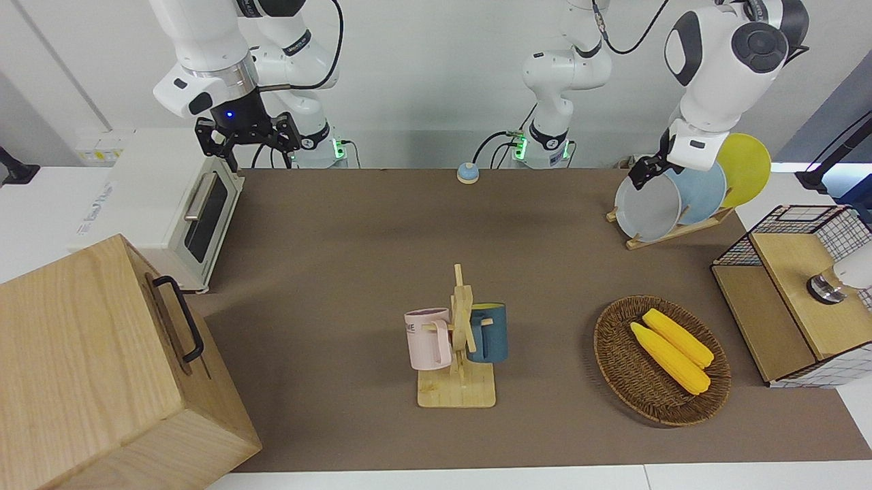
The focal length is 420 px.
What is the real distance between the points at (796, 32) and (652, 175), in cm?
28.3
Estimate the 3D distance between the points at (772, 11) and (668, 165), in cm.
26.2
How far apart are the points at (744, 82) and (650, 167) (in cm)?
22.0
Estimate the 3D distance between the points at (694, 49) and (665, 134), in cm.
16.0
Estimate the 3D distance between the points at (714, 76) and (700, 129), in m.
0.094
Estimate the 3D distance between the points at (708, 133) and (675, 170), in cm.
22.3
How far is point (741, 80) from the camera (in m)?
0.553
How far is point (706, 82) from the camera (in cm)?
59.1
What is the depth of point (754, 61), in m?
0.537
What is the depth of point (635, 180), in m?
0.807
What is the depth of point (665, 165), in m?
0.775
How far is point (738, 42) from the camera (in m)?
0.543
